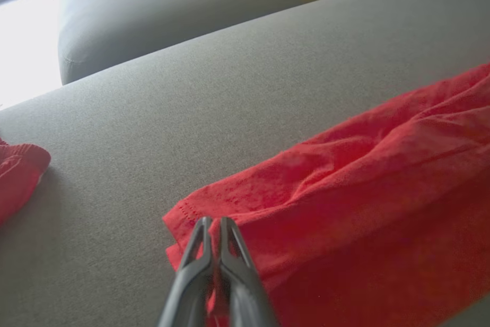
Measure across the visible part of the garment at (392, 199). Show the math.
True size ≈ 13.6 cm
Edge pixels: (352, 117), (450, 315)
Apparent size = √((450 - 352)² + (315 - 117)²) = 221 px
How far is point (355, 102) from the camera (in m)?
0.23
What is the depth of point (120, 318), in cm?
14.9
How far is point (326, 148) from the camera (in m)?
0.18
